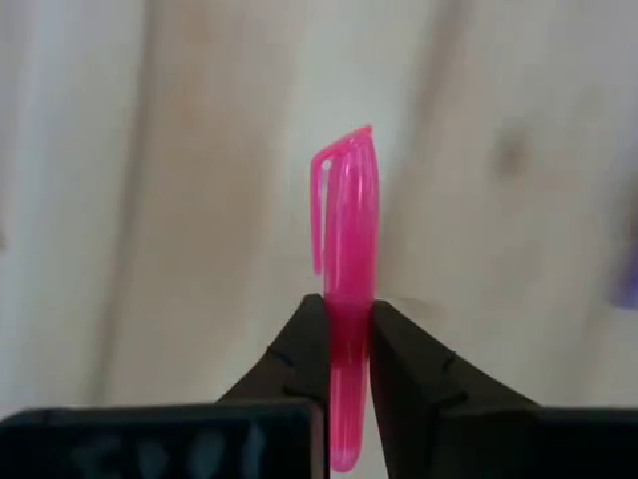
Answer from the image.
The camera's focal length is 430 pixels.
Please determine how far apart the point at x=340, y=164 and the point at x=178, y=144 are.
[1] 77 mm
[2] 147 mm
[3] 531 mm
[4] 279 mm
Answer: 1
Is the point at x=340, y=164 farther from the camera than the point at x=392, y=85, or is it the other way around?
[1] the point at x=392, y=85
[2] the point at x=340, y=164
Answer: 1
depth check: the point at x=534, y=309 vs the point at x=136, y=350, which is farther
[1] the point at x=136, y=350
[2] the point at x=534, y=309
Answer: 2
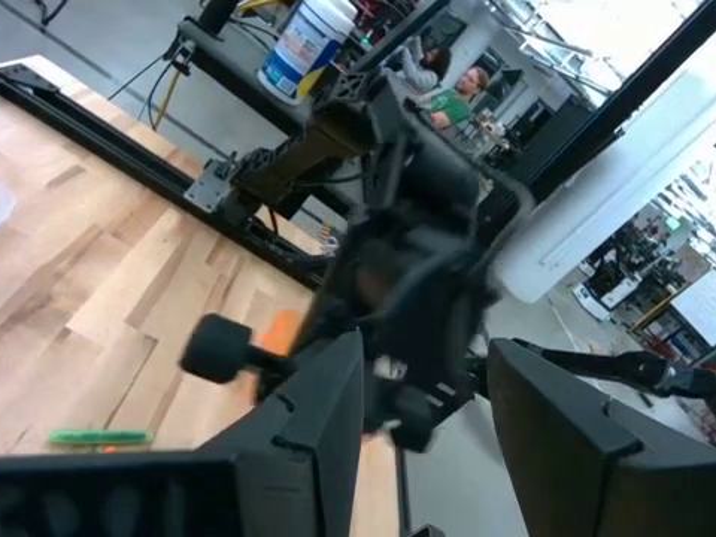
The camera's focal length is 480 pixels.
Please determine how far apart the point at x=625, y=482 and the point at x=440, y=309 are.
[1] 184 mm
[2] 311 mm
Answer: 1
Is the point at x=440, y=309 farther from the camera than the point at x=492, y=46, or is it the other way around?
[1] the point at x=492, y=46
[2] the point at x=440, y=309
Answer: 1
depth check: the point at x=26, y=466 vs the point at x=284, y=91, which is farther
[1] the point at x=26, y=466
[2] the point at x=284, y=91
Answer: 2
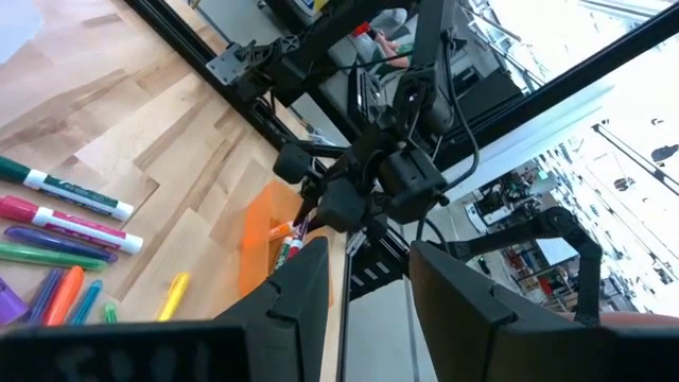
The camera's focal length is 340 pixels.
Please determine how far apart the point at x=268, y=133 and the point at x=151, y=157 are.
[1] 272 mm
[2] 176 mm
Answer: 1
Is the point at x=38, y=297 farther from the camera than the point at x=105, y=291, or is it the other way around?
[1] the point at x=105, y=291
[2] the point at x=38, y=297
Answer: 1
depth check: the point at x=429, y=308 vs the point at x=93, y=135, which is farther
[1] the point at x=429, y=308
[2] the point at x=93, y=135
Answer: 2
